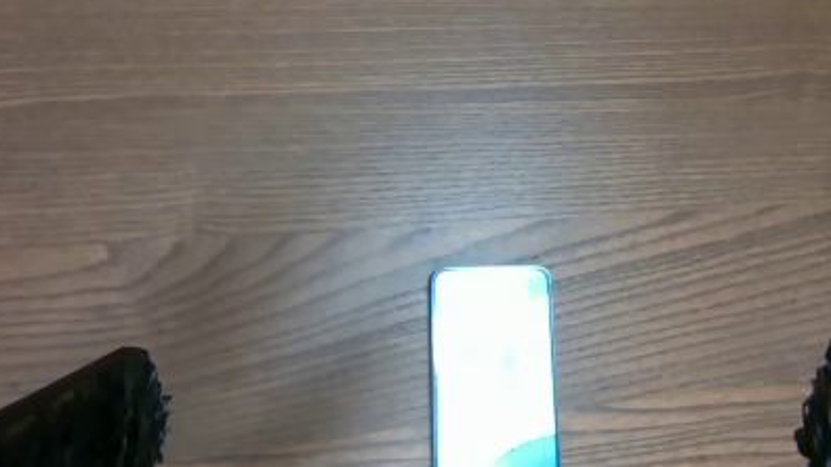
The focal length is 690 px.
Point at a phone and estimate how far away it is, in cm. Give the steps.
Location: (491, 333)
Opposite edges: (431, 397), (553, 394)
Size in the image = √((553 - 431)² + (397 - 394)²) = 122 px
True size ≈ 7.4 cm
Depth = focal length × true size / size in the image = 690 × 7.4 / 122 = 41.9 cm
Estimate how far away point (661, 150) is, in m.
0.487
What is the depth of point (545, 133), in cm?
47.1
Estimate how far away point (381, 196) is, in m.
0.434
